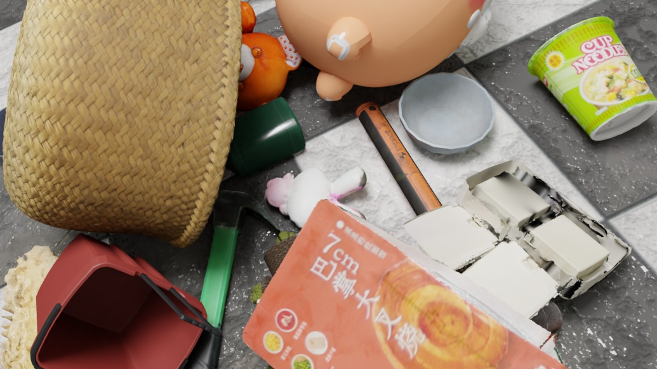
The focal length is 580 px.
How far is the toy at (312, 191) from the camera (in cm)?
67.2
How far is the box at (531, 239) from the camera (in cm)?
55.8
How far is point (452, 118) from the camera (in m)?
0.664
